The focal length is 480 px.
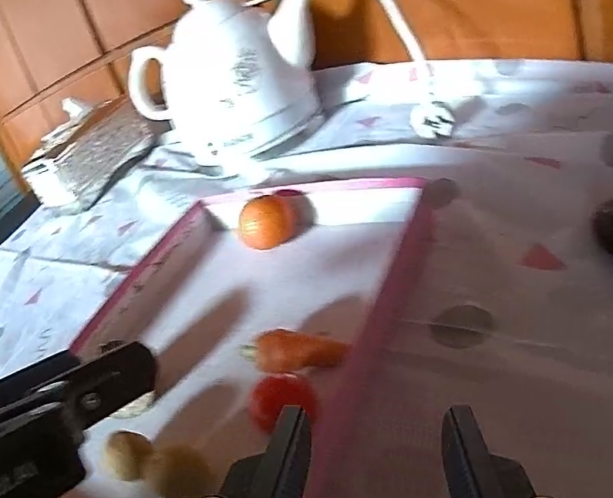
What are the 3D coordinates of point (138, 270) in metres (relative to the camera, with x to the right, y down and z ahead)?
(-0.118, 0.014, 0.319)

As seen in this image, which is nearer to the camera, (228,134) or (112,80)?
(228,134)

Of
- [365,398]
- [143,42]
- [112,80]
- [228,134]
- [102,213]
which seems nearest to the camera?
[365,398]

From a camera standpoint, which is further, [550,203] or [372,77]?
[372,77]

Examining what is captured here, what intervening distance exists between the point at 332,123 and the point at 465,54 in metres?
0.160

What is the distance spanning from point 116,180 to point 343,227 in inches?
17.42

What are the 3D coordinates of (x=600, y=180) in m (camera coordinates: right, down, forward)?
(0.188, -0.049, 0.264)

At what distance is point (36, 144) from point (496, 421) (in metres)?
1.343

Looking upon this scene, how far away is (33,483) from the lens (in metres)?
0.082

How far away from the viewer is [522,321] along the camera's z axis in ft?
0.670

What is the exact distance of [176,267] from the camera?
1.135 ft

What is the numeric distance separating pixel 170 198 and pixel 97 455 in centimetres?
28.2

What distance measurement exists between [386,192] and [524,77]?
226 mm

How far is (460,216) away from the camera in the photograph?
0.281 m

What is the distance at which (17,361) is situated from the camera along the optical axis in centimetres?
34.9

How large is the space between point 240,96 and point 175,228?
155 mm

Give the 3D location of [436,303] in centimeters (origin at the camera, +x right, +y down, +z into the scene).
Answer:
(6.5, 2.7, 23.2)

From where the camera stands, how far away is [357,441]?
0.184 m

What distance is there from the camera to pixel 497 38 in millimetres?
422

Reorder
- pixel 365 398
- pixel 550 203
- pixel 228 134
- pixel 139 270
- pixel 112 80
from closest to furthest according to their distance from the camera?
pixel 365 398 < pixel 550 203 < pixel 139 270 < pixel 228 134 < pixel 112 80

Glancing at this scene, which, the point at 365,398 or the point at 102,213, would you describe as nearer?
the point at 365,398

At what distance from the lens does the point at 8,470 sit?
79 millimetres

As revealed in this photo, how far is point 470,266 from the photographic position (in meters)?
0.245
